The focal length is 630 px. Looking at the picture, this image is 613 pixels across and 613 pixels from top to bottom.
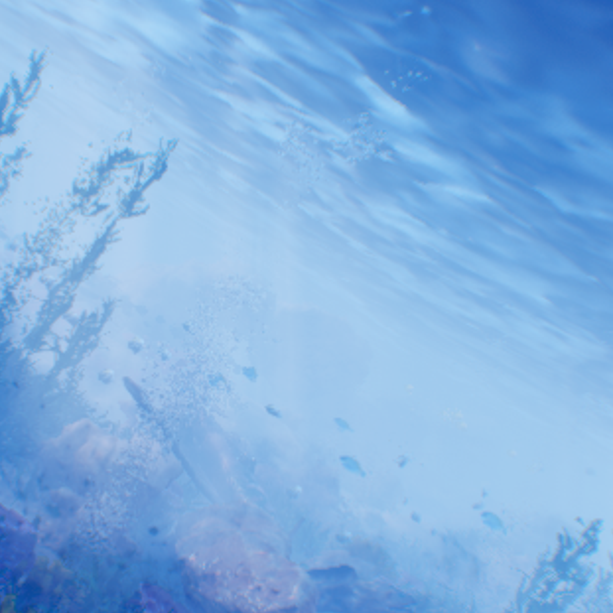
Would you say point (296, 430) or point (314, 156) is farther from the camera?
point (296, 430)

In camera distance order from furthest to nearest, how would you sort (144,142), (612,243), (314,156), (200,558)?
(144,142) > (314,156) > (612,243) > (200,558)

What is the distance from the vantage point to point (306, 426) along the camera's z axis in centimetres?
4421

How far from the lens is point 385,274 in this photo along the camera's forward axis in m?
38.9

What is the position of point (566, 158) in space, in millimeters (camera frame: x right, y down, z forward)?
(5749, -3298, 15917)

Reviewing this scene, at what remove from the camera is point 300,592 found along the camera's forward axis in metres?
11.3

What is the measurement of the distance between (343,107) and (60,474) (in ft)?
43.4

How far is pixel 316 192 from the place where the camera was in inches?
1183

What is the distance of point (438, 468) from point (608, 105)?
176ft

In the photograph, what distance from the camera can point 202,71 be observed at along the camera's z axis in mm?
23193

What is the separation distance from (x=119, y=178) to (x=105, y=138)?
788 inches

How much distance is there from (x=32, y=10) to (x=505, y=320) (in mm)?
26496

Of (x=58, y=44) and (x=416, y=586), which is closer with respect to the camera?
(x=416, y=586)

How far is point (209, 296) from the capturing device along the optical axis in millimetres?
41753

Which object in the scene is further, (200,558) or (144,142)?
(144,142)

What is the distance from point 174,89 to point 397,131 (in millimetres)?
11993

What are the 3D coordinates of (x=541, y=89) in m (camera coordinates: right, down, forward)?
(4.51, -4.26, 13.93)

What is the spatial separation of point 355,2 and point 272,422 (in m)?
25.8

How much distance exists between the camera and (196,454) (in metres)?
22.7

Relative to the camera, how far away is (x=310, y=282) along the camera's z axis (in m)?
61.1

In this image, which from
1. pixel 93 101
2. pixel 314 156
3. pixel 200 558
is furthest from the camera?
pixel 93 101

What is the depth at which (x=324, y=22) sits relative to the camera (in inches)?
620

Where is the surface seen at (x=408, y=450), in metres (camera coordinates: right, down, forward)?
(8.43, 12.71, 56.21)
